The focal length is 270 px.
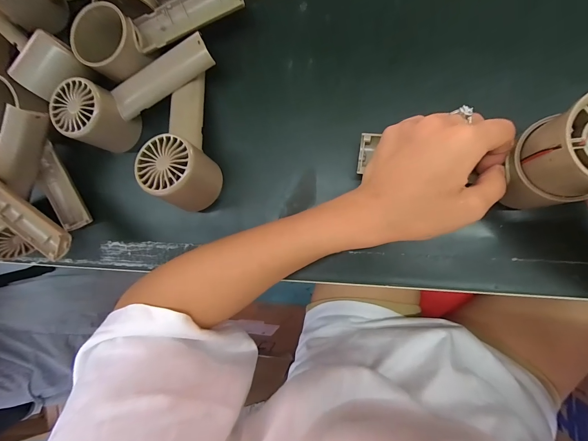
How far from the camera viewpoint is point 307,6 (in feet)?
0.866

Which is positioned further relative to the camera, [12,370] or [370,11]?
[12,370]

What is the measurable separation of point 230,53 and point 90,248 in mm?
259

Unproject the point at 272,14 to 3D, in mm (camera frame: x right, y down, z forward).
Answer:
(-21, -203, 270)

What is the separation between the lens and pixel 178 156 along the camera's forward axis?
8.86 inches

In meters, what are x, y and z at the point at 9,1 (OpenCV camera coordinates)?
(-0.281, -0.216, 0.272)

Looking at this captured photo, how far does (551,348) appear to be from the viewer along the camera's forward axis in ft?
1.194

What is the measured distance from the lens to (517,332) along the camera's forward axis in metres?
0.401

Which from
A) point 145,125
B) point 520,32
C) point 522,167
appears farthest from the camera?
point 145,125

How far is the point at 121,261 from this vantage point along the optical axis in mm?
296

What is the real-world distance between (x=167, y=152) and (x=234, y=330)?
168 millimetres

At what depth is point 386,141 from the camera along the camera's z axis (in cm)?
19.9

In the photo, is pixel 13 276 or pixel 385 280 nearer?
pixel 385 280

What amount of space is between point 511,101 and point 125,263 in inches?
15.94

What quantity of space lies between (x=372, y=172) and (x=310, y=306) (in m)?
0.332

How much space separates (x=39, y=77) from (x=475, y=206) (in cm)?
38.3

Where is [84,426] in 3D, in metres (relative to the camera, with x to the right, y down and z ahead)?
(-0.113, 0.111, 0.147)

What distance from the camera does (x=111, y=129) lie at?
0.265 m

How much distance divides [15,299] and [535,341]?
2.857ft

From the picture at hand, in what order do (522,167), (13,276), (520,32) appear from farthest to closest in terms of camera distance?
(13,276) → (520,32) → (522,167)

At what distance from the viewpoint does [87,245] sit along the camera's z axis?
11.99 inches

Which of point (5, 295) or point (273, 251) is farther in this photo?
point (5, 295)

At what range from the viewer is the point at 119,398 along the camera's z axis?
0.159 m
